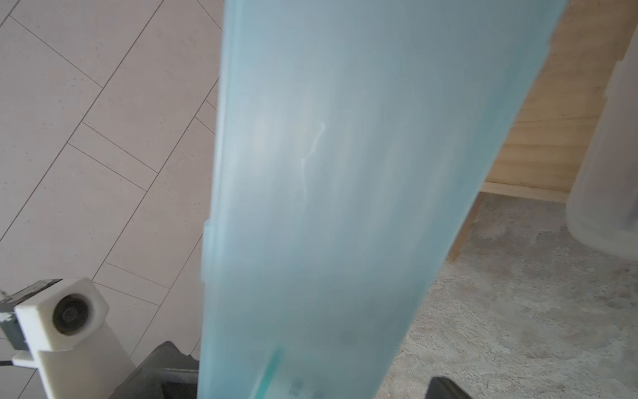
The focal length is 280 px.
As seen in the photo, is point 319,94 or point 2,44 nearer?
point 319,94

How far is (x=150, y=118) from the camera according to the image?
1.598 feet

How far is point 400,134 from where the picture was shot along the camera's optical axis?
6.8 cm

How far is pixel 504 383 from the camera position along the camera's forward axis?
1.100 feet

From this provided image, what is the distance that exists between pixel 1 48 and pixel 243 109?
52.4 centimetres

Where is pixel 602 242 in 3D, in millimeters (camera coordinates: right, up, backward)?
(157, -23, -173)

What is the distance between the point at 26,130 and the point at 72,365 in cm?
39.8

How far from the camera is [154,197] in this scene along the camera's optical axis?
1.661 ft

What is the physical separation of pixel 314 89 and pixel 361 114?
0.012 m

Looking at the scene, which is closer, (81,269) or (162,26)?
(81,269)

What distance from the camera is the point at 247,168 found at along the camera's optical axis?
75 mm

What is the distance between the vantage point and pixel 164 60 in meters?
0.492

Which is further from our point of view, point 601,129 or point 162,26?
point 162,26

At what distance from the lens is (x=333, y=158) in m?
0.072

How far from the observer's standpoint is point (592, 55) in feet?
0.802

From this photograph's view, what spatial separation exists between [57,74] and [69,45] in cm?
4.4

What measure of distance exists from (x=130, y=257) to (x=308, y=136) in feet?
1.842

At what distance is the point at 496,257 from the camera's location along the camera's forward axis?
41.0 cm

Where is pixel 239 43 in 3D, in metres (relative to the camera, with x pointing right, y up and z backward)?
(-0.018, 0.031, -0.063)

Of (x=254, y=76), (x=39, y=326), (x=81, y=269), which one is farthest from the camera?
(x=81, y=269)

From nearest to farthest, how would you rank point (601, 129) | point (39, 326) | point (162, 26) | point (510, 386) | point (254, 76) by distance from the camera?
point (254, 76) < point (39, 326) < point (601, 129) < point (510, 386) < point (162, 26)

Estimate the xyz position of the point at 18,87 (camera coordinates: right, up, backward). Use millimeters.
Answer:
(-421, 147, -368)

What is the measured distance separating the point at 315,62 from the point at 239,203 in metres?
0.040
